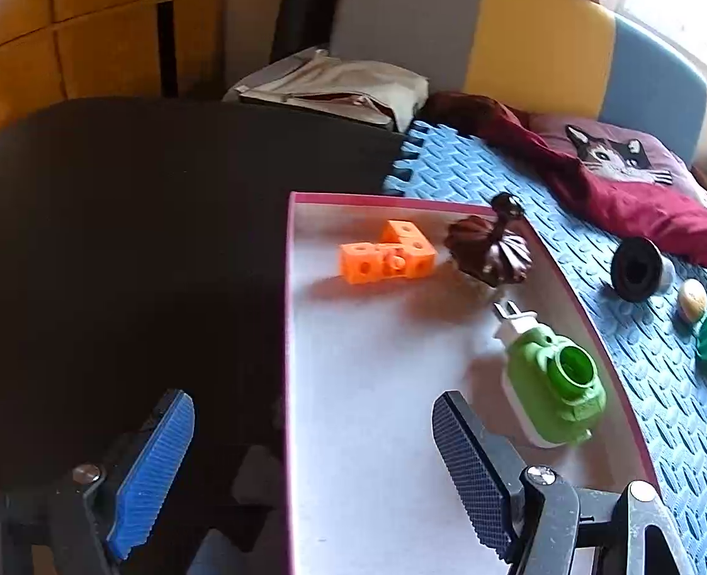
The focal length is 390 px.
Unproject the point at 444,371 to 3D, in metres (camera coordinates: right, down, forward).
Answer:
(0.051, 0.047, 0.209)

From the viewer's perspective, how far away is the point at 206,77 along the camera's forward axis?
114.5 cm

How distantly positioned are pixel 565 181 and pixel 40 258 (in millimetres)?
547

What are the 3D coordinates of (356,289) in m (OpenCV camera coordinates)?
(0.002, 0.001, 0.242)

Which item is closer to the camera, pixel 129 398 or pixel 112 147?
pixel 129 398

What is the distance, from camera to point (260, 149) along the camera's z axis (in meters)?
0.397

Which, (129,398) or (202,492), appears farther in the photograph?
(129,398)

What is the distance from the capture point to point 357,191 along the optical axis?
1.148ft

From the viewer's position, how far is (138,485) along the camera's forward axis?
0.067 meters

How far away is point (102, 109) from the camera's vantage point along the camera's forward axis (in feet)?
1.599

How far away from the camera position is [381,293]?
0.243 meters

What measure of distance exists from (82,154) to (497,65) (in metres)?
0.928

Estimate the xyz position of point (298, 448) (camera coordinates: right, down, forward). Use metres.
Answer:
(-0.024, 0.074, 0.166)

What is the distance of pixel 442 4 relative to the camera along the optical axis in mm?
778

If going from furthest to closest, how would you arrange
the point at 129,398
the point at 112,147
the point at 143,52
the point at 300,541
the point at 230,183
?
the point at 143,52
the point at 112,147
the point at 230,183
the point at 129,398
the point at 300,541

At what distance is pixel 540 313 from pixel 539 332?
0.210 ft

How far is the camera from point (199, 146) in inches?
15.47

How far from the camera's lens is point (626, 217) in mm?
365

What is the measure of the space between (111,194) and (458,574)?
1.321 ft

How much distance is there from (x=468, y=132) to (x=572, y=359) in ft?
1.656

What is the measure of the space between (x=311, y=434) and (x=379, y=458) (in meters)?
0.034

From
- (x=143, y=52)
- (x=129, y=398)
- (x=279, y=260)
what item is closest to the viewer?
(x=129, y=398)

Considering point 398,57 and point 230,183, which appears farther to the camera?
point 398,57
